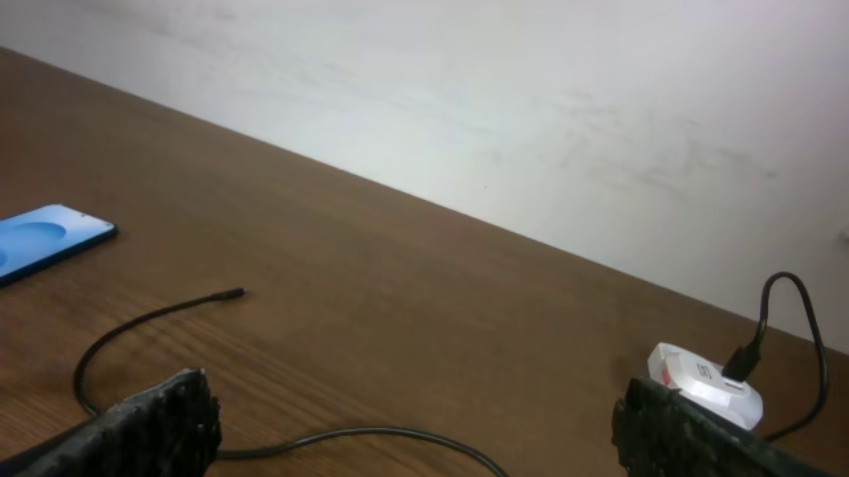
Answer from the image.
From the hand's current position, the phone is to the left.
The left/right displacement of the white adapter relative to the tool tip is 0.203 m to the right.
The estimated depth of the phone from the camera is 0.371 m.
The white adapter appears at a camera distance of 0.333 m.
